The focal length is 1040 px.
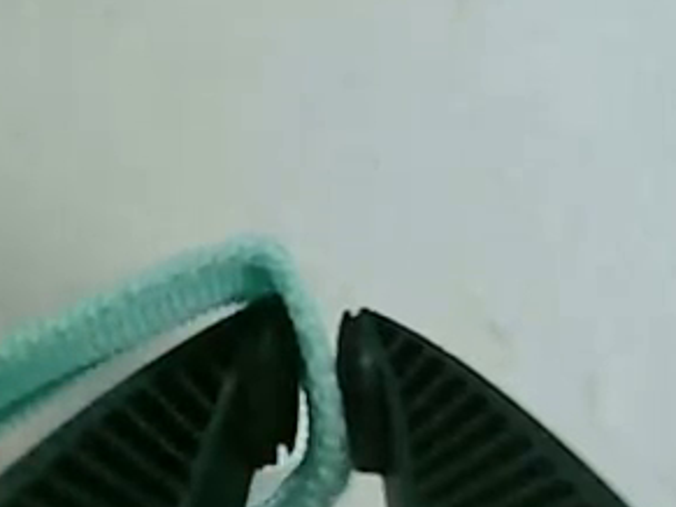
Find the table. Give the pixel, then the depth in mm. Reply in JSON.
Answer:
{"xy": [642, 31], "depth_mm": 327}

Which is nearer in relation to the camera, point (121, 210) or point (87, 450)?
point (87, 450)

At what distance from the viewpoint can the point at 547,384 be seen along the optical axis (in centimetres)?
30.5

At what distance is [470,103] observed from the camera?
1.064ft

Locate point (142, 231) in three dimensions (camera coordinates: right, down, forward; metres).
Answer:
(-0.059, -0.007, 0.321)

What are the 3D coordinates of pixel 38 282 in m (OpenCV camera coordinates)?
(-0.090, 0.008, 0.319)

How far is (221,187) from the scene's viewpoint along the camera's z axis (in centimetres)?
32.3

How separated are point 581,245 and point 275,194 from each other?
0.308 ft

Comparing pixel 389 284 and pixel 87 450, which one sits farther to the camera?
pixel 389 284

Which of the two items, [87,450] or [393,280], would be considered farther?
[393,280]

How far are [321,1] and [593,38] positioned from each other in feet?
0.29

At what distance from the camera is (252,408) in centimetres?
12.4

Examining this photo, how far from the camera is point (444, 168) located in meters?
0.32

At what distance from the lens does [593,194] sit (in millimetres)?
316

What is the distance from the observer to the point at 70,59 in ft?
1.10

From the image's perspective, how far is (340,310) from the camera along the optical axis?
312 mm

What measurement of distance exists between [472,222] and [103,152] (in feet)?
0.38

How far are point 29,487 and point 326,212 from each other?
22.3 centimetres
